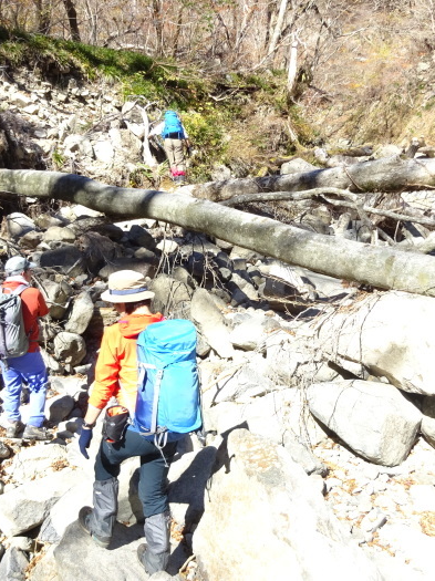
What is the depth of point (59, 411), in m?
4.410
